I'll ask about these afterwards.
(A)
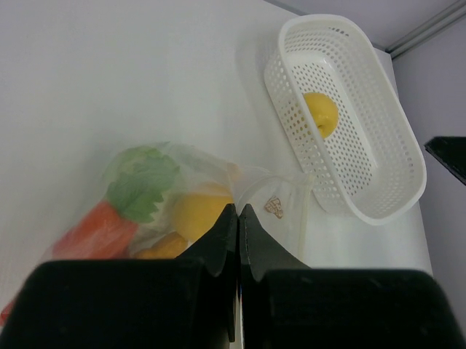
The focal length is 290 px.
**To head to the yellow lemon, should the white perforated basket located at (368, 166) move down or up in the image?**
Up

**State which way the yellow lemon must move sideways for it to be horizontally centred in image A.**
Left

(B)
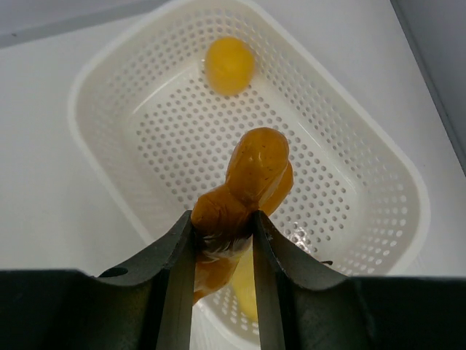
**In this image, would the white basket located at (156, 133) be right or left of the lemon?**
Left

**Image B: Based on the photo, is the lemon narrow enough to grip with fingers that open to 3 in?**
Yep

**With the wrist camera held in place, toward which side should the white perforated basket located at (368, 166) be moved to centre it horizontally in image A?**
Left

